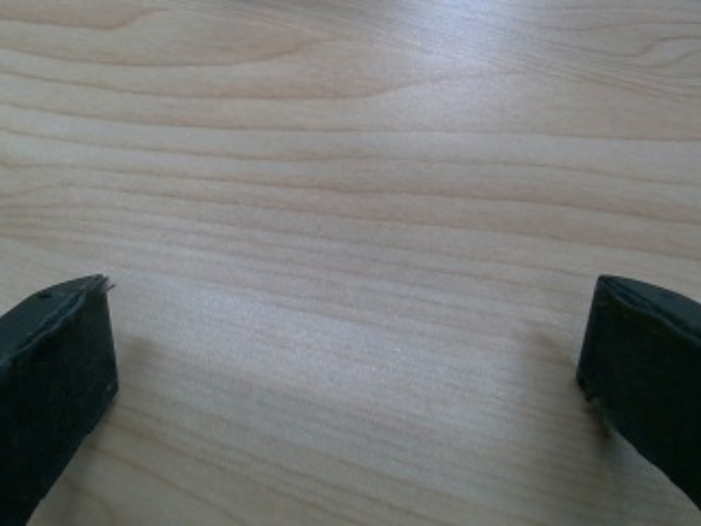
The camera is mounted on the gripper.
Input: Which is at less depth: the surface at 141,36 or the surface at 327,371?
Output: The surface at 327,371 is closer to the camera.
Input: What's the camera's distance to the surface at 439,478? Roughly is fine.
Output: Approximately 9 centimeters.
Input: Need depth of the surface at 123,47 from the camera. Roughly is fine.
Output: Roughly 13 centimeters.
